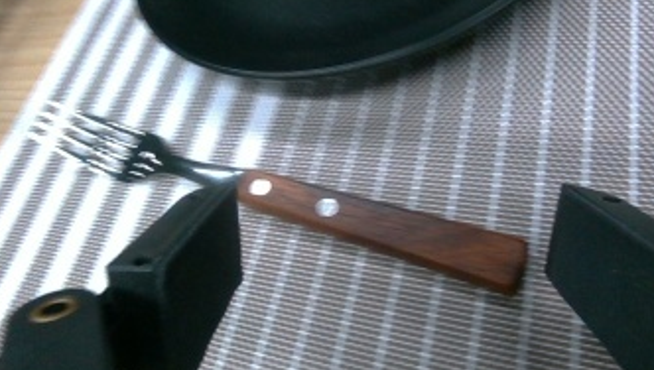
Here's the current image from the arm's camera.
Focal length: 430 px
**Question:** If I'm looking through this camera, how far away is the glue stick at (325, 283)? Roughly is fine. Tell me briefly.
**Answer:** This photo doesn't show any glue stick.

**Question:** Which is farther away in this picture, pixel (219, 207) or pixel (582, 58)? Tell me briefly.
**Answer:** Pixel (582, 58) is more distant.

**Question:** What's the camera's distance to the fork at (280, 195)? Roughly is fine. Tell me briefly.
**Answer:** Somewhere near 6 inches.

